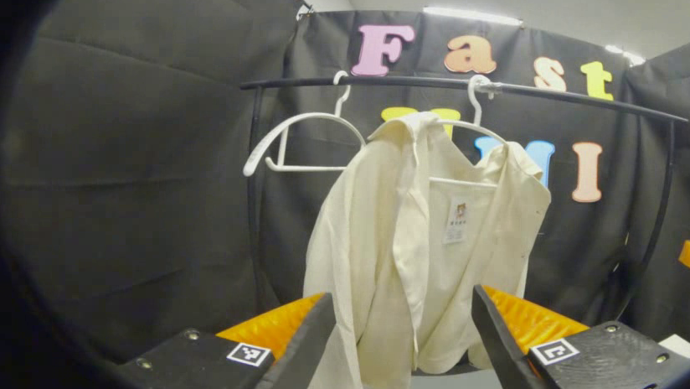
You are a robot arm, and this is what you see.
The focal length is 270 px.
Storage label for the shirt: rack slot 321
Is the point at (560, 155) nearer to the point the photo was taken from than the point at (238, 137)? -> Yes
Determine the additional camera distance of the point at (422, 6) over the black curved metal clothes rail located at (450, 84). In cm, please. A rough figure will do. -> 160
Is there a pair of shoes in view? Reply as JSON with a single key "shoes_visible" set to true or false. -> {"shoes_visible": false}
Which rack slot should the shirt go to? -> Rack slot 321
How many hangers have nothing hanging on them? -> One hanger is empty.
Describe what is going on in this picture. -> A cream-coloured garment hangs on a clothes rail in front of dark fabric, with an empty hanger beside it. Colourful letters are fixed to the backdrop, and two gripper jaws with orange inner parts reach in from the bottom of the view.
